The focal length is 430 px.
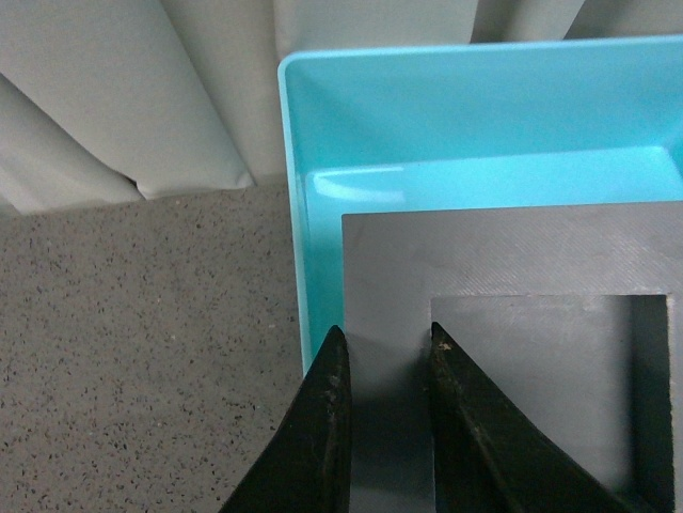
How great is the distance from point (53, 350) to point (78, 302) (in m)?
0.032

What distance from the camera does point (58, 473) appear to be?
23.9 centimetres

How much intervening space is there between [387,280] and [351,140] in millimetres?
220

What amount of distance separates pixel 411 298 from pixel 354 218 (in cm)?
2.2

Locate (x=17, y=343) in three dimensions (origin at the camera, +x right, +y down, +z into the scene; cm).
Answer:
(-20.4, 5.1, 26.6)

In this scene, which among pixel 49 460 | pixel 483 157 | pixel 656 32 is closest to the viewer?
pixel 49 460

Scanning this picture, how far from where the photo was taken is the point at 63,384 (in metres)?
0.258

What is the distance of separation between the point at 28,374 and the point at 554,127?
1.285 feet

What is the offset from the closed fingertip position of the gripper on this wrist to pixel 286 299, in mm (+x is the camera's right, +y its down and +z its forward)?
(-47, 6, 185)

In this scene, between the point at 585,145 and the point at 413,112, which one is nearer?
the point at 413,112

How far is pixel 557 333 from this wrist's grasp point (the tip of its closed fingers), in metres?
0.042

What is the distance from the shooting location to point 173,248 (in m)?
0.298

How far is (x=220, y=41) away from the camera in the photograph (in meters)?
0.218

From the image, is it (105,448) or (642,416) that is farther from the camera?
(105,448)

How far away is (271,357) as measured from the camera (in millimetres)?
271

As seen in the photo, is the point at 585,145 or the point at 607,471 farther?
the point at 585,145

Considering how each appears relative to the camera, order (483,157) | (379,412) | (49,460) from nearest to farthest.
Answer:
1. (379,412)
2. (49,460)
3. (483,157)

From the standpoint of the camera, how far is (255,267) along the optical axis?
0.296 metres

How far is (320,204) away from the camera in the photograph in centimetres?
31.5

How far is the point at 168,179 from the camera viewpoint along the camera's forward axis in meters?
0.279

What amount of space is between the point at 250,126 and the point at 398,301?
0.721ft

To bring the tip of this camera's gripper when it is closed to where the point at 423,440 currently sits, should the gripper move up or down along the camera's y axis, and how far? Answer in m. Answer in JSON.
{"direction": "down", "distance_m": 0.019}

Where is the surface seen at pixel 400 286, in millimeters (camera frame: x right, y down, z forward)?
(13, 5, 95)

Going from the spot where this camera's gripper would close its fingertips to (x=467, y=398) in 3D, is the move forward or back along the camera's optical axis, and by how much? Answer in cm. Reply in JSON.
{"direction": "back", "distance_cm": 2.8}

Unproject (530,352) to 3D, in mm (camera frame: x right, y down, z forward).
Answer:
(46, 21, 102)

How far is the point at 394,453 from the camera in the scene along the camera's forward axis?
3.53 inches

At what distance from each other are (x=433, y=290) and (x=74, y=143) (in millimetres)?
244
